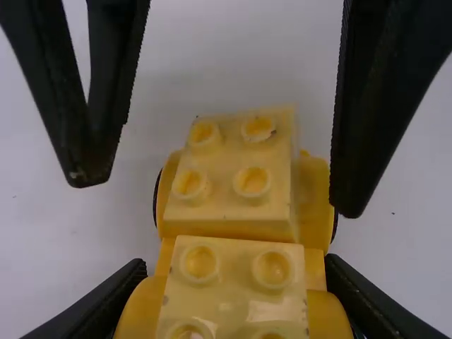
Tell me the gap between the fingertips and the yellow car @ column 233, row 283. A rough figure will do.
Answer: Approximately 3cm
